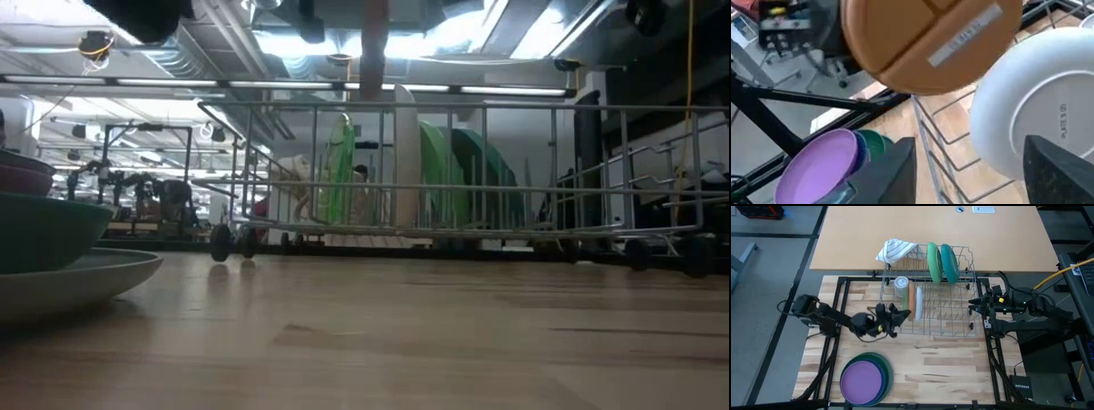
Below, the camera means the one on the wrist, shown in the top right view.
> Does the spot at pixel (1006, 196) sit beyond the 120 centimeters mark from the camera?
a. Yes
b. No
b. No
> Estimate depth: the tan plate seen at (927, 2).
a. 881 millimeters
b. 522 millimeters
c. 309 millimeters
c. 309 millimeters
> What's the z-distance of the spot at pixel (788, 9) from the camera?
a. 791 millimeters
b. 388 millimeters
b. 388 millimeters
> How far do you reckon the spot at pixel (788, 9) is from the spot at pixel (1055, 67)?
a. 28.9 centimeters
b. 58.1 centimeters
a. 28.9 centimeters
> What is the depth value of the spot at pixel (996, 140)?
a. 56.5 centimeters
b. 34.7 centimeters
b. 34.7 centimeters
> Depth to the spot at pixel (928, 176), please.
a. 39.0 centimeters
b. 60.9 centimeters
b. 60.9 centimeters
